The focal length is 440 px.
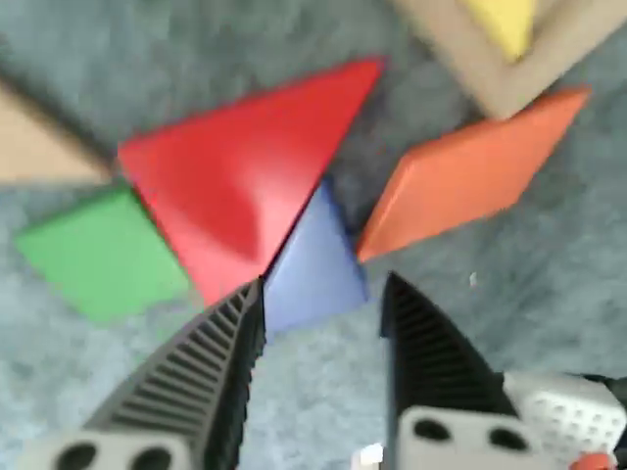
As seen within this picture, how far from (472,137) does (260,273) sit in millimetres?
72

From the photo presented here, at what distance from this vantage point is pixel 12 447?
174 mm

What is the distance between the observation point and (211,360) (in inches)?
3.64

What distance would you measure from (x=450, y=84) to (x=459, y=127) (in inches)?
0.51

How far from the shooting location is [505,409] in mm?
80

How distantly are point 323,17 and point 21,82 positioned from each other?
0.246ft

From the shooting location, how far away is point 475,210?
133 millimetres

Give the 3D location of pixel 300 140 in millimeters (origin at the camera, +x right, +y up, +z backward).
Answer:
(-3, 25, -116)

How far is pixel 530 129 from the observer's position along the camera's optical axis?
12.0cm

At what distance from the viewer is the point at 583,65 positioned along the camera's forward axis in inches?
4.78

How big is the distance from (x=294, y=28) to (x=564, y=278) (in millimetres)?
128

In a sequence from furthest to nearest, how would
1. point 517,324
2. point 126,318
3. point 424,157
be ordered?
point 517,324 > point 126,318 > point 424,157

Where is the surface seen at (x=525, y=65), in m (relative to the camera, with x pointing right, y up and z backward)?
(0.054, 0.043, -0.112)

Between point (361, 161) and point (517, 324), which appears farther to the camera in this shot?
point (517, 324)

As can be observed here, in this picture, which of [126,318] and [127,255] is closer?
[127,255]

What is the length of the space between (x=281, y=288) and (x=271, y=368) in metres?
0.041

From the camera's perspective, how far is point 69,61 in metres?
0.106

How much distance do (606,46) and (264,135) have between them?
0.096m

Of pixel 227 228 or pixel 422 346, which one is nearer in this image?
pixel 422 346

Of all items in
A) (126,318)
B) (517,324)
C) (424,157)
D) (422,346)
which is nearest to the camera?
(422,346)

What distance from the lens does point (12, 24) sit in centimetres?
10.0

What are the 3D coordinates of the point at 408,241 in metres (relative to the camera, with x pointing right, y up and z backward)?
(0.030, -0.002, -0.137)

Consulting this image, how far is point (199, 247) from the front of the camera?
128mm
